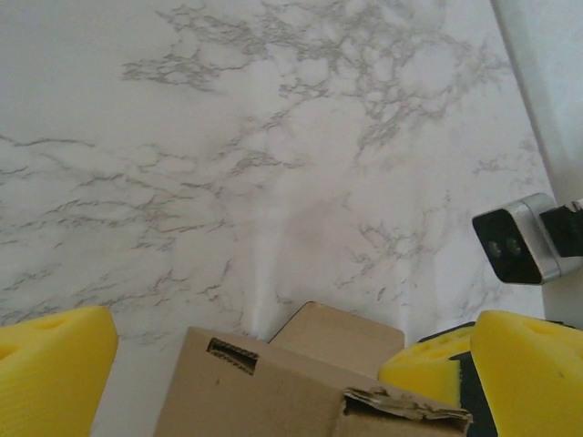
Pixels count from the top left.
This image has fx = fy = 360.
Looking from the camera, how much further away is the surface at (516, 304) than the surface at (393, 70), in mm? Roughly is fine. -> The extra depth of the surface at (516, 304) over the surface at (393, 70) is 70 mm.
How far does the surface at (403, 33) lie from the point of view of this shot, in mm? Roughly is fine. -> The surface at (403, 33) sits 394 mm from the camera.
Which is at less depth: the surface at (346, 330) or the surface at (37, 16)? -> Comparing the surface at (346, 330) with the surface at (37, 16), the nearer to the camera is the surface at (37, 16).
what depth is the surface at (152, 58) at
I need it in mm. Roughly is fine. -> The distance between the camera and the surface at (152, 58) comes out to 235 mm.
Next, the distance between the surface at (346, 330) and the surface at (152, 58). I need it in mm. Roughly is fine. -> The distance separating the surface at (346, 330) and the surface at (152, 58) is roughly 239 mm.
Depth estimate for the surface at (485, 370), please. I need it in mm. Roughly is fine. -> The camera is separated from the surface at (485, 370) by 89 mm.
